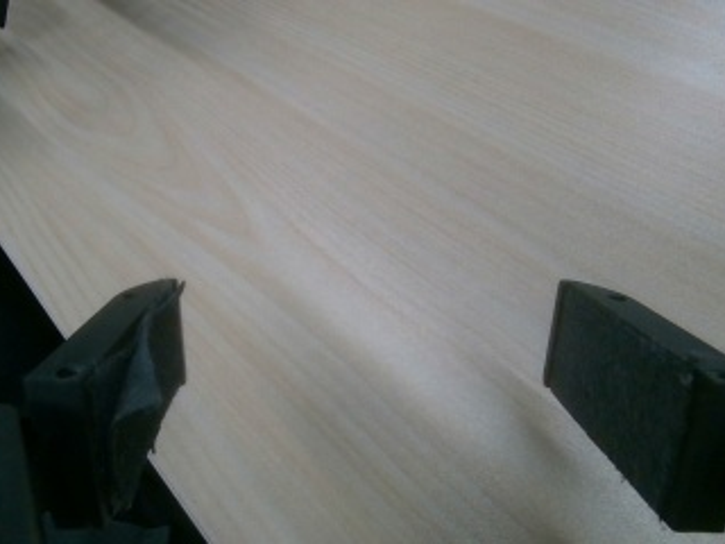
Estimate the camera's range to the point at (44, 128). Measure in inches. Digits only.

7.6

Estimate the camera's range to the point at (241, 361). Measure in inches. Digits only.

5.3

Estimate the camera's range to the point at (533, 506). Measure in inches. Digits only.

4.3

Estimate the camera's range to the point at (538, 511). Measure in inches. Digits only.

4.3

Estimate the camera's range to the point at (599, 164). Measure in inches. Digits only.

6.1

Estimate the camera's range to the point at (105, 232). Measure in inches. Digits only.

6.4

